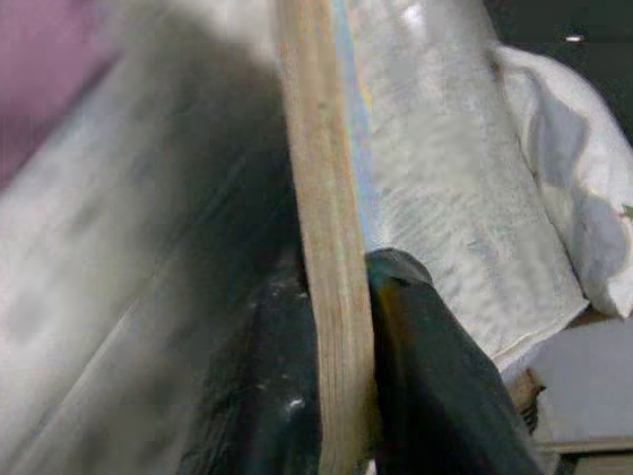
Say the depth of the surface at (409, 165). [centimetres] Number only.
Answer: 28.2
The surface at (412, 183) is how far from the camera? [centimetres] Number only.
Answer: 27.3
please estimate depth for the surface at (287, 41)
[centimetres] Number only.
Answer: 7.0
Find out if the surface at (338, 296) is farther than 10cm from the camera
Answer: No.
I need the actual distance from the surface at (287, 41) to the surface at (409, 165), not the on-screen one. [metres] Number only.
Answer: 0.221
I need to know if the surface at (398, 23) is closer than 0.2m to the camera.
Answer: No.
